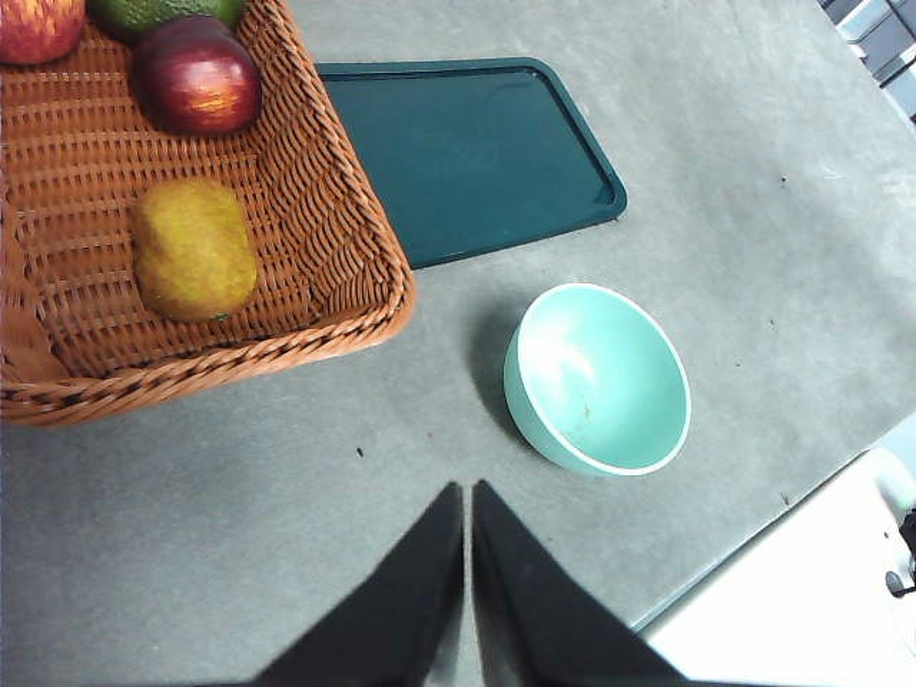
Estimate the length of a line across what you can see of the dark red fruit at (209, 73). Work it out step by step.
Real size ≈ 6.5 cm
Opposite edges: (135, 92), (253, 63)
Size in pixels = √((253 − 135)² + (92 − 63)²) = 122 px
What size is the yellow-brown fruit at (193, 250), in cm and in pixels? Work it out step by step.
Real size ≈ 6.7 cm
Opposite edges: (181, 180), (205, 320)
Size in pixels = √((205 − 181)² + (320 − 180)²) = 142 px
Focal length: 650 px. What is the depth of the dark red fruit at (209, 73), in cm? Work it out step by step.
Distance = focal length × real size ÷ size in pixels = 650 × 6.5 ÷ 122 = 34.6 cm
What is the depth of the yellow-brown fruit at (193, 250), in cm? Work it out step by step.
Distance = focal length × real size ÷ size in pixels = 650 × 6.7 ÷ 142 = 30.7 cm
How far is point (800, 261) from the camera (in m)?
0.625
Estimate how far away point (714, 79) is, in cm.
70.2
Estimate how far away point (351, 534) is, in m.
0.330
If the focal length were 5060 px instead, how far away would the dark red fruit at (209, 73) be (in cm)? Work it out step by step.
Distance = focal length × real size ÷ size in pixels = 5060 × 6.5 ÷ 122 = 269.6 cm
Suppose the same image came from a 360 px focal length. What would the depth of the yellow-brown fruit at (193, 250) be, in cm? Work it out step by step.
Distance = focal length × real size ÷ size in pixels = 360 × 6.7 ÷ 142 = 17.0 cm
